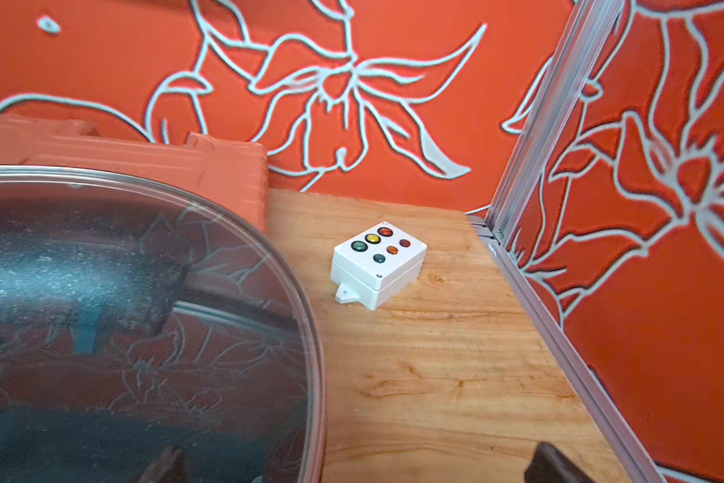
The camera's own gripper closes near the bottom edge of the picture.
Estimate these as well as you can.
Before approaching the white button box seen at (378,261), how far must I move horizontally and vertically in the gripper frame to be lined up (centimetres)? right by 1.5, then down by 5.7
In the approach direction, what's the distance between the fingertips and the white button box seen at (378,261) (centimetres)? 22.8
